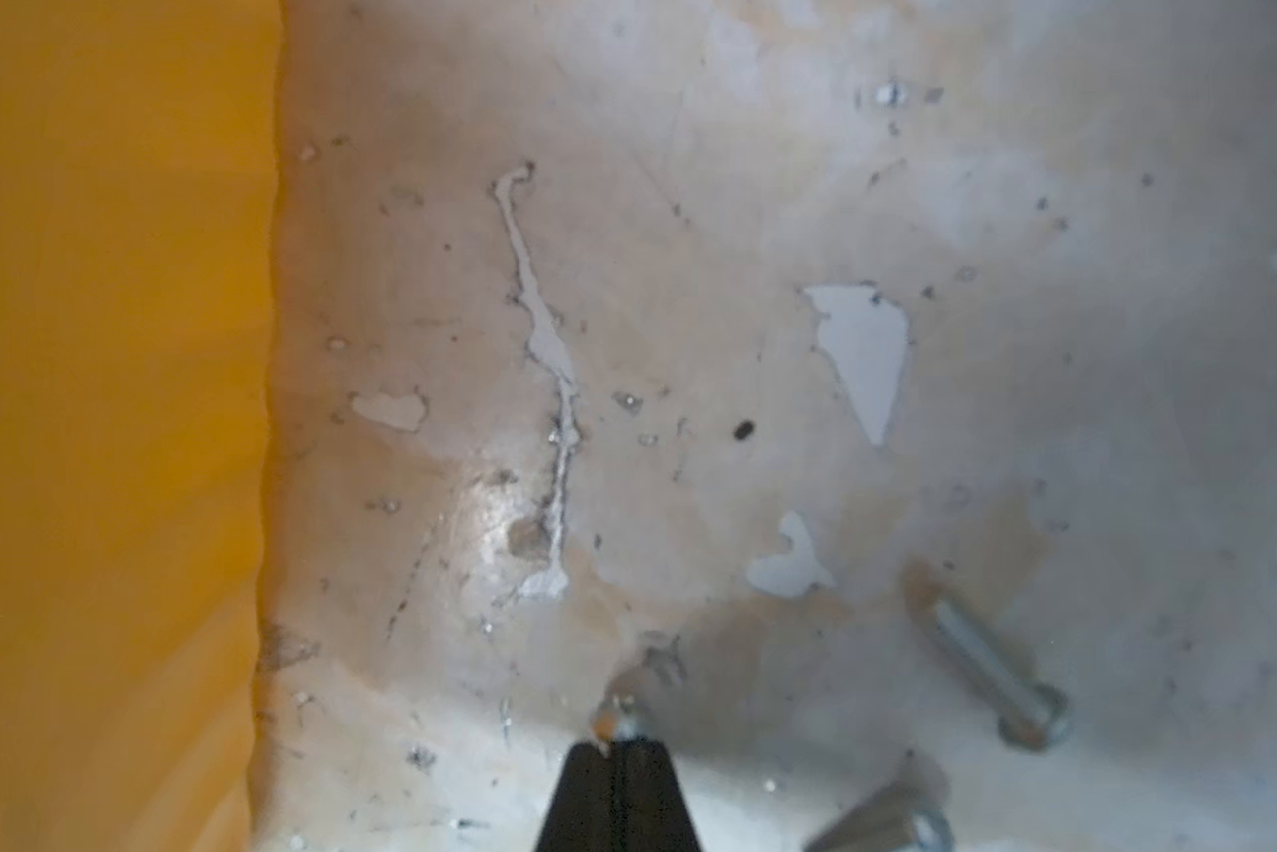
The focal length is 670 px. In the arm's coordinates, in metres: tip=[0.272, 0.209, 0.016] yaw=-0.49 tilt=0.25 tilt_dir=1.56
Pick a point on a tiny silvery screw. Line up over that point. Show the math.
Tiny silvery screw: at (621, 716)
Where the gripper would land: (614, 793)
Error right in the image ≈ 0.001 m
Error up in the image ≈ 0.006 m
Image right, in the arm's axes = (cos(yaw), sin(yaw)) = (cos(-0.49), sin(-0.49)) = (0.882, -0.471)
Image up, in the arm's axes = (-sin(yaw), cos(yaw)) = (0.471, 0.882)
Move = error right × image right + error up × image up = 0.001 × (0.882, -0.471) + 0.006 × (0.471, 0.882) = (0.004, 0.005) m
Target = tip + move = (0.272, 0.209) + (0.004, 0.005) = (0.276, 0.214) m
Distance to move = √(0.004² + 0.005²) = 0.006 m
Already lined up (within 0.02 m)? 0.006 < 0.02, so yes
